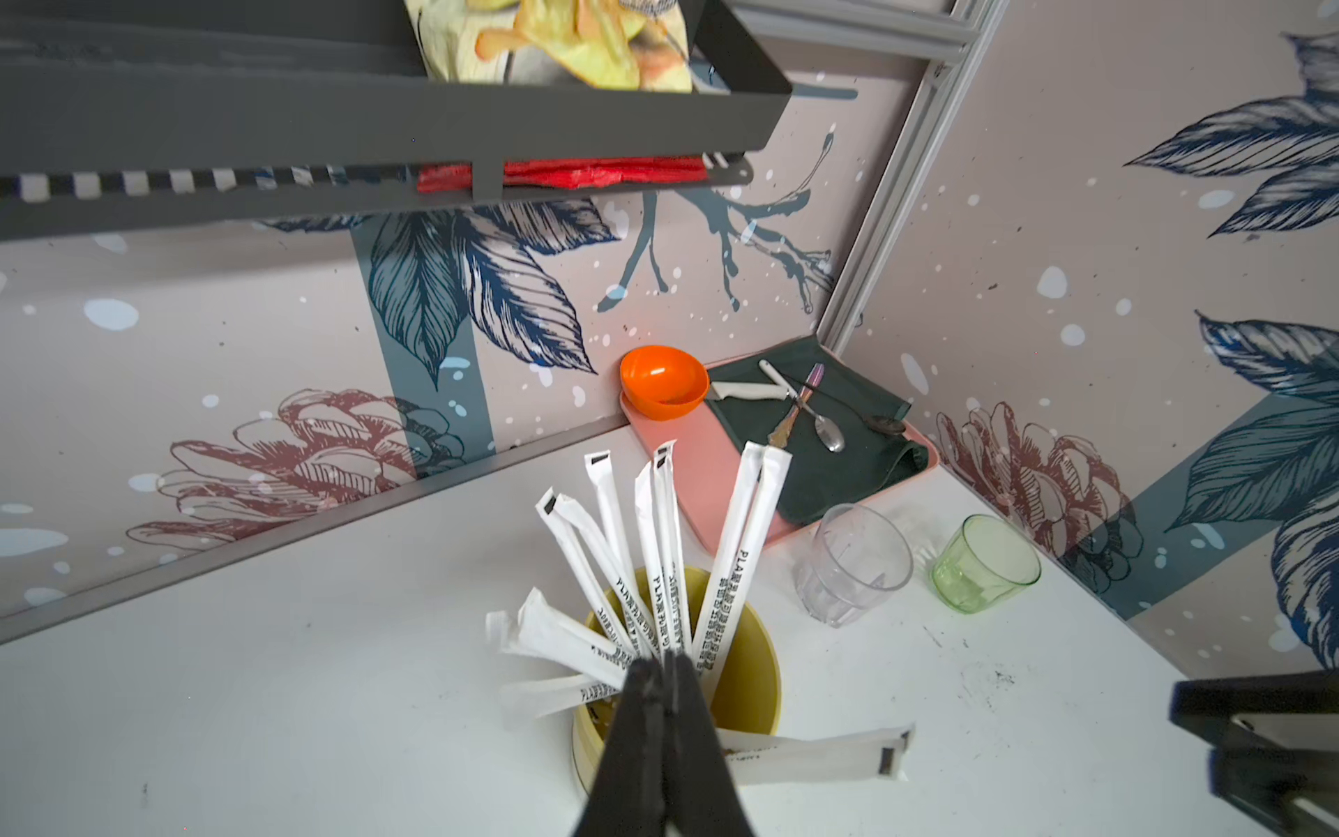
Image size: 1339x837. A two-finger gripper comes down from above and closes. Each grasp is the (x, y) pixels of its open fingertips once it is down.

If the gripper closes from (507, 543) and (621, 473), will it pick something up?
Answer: Yes

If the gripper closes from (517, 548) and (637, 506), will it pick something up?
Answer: No

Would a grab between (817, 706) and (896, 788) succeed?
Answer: Yes

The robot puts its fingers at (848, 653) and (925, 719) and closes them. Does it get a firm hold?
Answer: No

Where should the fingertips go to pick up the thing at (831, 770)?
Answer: [[802, 729], [855, 832]]

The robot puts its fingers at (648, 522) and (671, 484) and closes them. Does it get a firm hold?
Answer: No

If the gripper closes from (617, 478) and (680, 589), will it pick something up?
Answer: No

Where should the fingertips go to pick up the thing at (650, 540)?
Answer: [[615, 534], [697, 515]]

